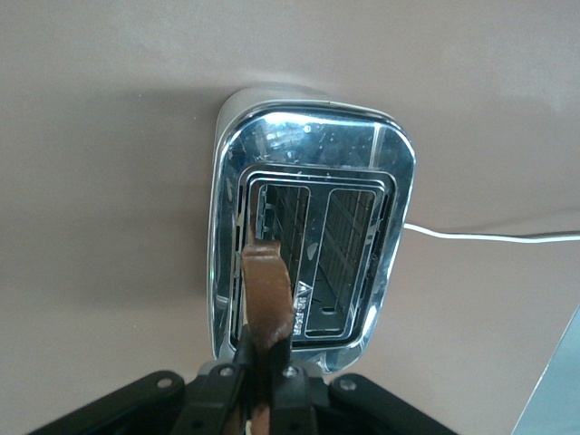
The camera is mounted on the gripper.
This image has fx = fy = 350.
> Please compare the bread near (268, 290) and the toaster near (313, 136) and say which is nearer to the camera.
The bread.
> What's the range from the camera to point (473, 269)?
562mm.
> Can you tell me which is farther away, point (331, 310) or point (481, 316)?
Point (481, 316).
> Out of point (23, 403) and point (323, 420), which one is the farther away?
Point (23, 403).
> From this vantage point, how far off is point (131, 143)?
390mm.
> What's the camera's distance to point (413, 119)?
442mm.
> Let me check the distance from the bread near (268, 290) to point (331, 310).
213mm.
